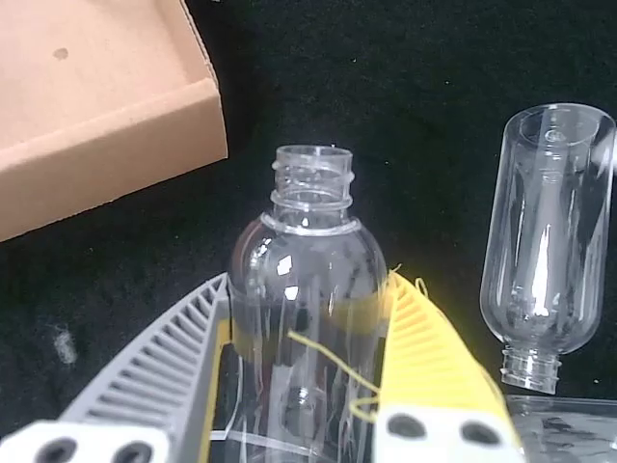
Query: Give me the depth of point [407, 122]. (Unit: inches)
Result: 10.6
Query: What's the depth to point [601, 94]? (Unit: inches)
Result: 10.9
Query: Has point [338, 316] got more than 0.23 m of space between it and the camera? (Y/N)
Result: N
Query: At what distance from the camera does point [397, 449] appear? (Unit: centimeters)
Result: 7.1
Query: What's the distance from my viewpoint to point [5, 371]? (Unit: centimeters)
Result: 21.3
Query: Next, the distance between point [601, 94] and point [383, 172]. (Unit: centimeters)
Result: 15.3
